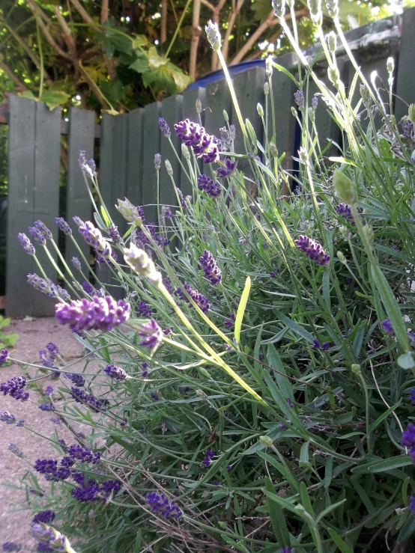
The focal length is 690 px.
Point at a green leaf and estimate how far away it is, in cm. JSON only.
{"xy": [390, 306], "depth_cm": 34.5}
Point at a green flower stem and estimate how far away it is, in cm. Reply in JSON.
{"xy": [60, 272], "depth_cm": 50.8}
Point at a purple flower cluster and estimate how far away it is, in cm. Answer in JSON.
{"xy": [93, 313], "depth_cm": 35.0}
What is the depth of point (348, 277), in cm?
46.6
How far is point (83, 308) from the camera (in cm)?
35.1
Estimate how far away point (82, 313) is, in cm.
35.0
